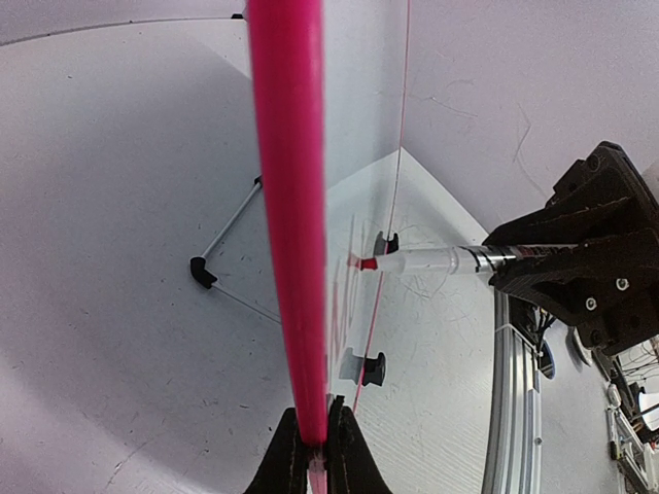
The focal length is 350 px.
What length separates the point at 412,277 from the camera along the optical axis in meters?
0.41

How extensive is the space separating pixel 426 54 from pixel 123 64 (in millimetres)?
527

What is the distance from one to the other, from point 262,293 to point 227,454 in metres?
0.13

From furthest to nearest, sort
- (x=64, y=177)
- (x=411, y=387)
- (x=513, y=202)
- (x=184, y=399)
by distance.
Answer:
(x=513, y=202) > (x=411, y=387) > (x=64, y=177) > (x=184, y=399)

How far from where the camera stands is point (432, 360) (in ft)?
1.14

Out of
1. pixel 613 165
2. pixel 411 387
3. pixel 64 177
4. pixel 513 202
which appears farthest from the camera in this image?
pixel 513 202

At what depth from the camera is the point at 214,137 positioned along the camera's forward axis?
35.5 cm

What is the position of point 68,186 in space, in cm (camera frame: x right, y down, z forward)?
(-19.4, -4.2, 22.0)

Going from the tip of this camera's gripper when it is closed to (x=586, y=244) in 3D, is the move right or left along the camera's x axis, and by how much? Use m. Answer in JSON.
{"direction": "right", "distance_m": 0.102}

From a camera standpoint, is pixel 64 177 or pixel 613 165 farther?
pixel 64 177

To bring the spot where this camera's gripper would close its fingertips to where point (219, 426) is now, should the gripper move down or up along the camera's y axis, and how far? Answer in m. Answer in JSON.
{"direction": "down", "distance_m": 0.065}

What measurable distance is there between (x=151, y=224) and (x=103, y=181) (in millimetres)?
57

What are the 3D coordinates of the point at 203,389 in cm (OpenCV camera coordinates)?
(-7.5, 9.5, 20.2)

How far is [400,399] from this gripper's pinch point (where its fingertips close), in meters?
0.23

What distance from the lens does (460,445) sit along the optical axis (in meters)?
0.29

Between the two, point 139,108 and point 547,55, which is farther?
point 547,55

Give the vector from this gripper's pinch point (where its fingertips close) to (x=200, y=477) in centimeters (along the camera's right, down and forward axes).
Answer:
(-7.1, 8.7, 7.3)

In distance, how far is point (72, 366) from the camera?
0.16m

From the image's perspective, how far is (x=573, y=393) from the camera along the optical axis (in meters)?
0.51

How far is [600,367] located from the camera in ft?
2.31

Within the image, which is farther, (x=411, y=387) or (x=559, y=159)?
(x=559, y=159)

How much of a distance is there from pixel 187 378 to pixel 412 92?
63.7cm

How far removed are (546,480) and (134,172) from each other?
0.60 m

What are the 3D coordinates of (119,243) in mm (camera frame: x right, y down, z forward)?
(-145, 2, 225)

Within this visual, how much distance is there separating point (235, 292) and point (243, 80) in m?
0.35

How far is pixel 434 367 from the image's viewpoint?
0.34m

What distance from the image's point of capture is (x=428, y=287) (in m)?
0.42
